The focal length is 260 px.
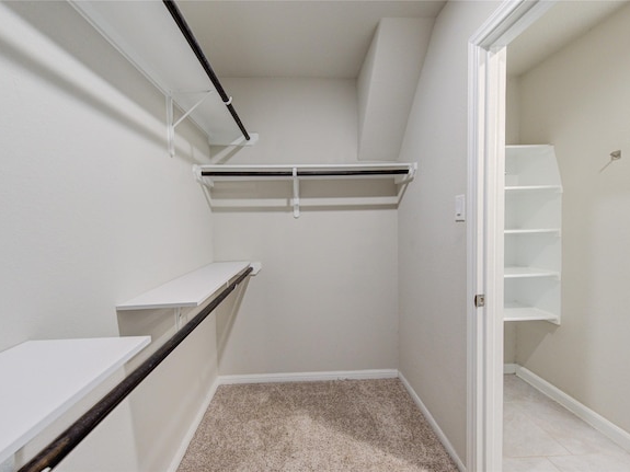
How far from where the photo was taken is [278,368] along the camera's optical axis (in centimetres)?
215

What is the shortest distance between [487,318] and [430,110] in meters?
1.20

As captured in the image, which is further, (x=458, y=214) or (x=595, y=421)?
(x=595, y=421)

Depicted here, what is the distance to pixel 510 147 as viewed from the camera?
1.96 m

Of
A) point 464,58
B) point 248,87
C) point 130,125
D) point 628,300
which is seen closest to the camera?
point 130,125

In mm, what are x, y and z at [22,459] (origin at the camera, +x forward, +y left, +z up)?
(606, 727, -553)

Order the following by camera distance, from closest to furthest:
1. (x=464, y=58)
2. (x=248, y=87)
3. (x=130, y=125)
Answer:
(x=130, y=125) < (x=464, y=58) < (x=248, y=87)

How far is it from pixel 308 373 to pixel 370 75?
7.50 ft

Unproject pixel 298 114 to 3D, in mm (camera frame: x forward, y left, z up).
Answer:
(2095, 143, 984)

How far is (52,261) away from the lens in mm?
684

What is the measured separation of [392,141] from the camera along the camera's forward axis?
2027 millimetres

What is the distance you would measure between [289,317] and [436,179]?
149 centimetres

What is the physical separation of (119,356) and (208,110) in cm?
149

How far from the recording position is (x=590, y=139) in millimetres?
1764

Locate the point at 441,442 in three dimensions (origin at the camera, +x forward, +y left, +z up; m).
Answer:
(1.53, -0.72, -1.19)

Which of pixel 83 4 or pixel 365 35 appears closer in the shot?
pixel 83 4

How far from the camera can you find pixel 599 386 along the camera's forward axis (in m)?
1.69

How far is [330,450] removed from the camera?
147cm

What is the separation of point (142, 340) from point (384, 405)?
177cm

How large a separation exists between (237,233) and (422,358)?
5.33 feet

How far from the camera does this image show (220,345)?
2.10 meters

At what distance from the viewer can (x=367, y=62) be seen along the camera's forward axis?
1.82 meters
